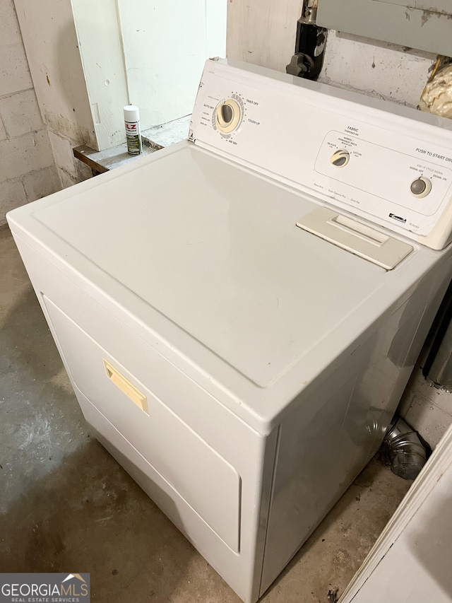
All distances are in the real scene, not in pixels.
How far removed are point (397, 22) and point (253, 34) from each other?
442mm

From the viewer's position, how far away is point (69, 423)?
147 cm

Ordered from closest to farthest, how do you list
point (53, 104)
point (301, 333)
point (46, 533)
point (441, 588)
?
point (441, 588), point (301, 333), point (46, 533), point (53, 104)

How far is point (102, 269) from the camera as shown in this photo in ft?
2.46

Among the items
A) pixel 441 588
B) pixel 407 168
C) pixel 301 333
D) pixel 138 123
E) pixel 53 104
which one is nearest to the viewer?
pixel 441 588

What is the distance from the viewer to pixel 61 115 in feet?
6.40

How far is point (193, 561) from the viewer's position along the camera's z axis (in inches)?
46.8

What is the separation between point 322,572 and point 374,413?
1.58ft

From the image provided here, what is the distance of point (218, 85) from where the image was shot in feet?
3.40

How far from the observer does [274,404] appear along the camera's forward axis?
55cm

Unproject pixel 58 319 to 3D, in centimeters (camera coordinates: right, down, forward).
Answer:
(-37, 4, 100)

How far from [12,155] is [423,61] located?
6.05 ft

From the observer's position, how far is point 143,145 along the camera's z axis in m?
1.85

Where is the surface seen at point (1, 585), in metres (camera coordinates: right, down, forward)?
(-0.55, 0.70, 1.11)

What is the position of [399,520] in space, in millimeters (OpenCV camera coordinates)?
(197, 249, 512)

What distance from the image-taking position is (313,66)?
1.06 meters

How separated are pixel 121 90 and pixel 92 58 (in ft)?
0.52

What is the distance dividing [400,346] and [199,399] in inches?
18.1

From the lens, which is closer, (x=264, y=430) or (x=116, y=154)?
(x=264, y=430)

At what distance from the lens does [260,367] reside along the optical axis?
0.59m

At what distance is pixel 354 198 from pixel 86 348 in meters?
0.62

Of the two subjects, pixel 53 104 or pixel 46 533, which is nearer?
pixel 46 533

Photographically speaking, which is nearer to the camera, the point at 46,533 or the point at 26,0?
the point at 46,533
